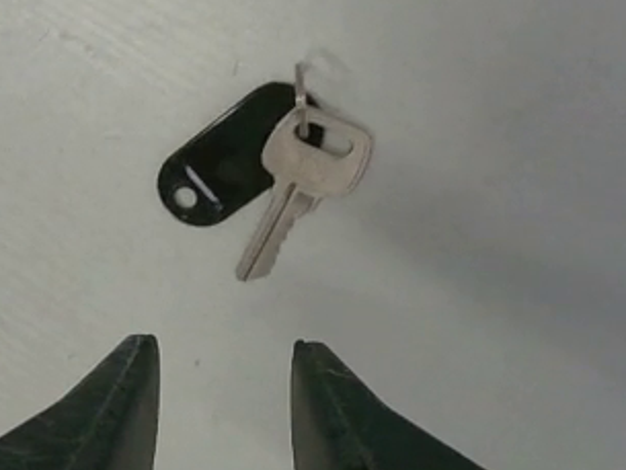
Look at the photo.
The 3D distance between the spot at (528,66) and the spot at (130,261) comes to 11 cm.
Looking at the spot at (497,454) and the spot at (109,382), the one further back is the spot at (497,454).
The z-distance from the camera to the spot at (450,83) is 19 cm.
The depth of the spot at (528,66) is 19 cm.
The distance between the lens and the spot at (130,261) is 22 cm.
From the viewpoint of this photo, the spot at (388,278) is 22 cm away.
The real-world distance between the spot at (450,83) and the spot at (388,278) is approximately 5 cm.
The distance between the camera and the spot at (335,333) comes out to 23 cm.
